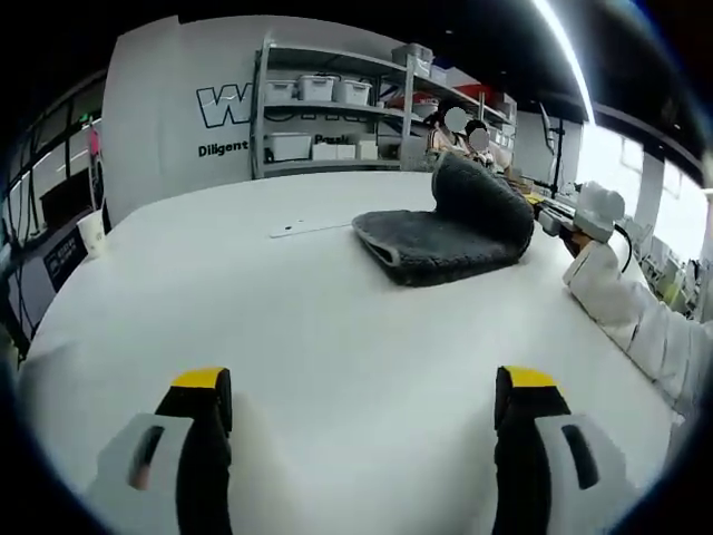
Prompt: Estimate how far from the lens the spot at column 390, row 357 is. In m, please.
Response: 0.16

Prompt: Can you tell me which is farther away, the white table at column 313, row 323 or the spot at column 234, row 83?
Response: spot at column 234, row 83

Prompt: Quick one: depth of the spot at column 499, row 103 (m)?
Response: 3.39

